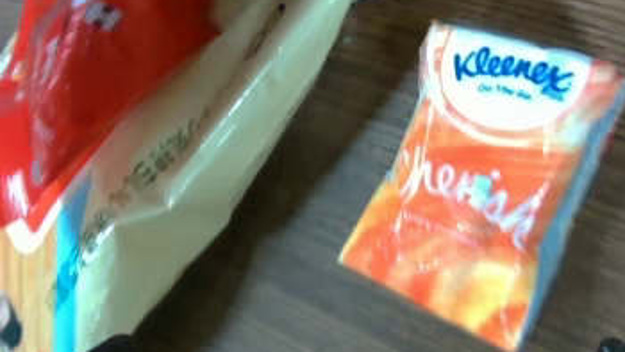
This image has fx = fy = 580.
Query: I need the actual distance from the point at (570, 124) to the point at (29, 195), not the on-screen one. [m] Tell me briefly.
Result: 0.138 meters
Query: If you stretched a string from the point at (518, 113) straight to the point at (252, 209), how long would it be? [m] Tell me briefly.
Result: The distance is about 0.101 meters.
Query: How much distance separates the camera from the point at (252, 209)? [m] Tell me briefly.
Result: The depth is 0.203 meters.
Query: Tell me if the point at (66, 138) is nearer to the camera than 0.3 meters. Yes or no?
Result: Yes.
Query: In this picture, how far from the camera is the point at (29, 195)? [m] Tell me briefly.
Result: Somewhere near 0.158 meters.
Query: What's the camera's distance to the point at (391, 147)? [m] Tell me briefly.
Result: Its depth is about 0.181 meters.
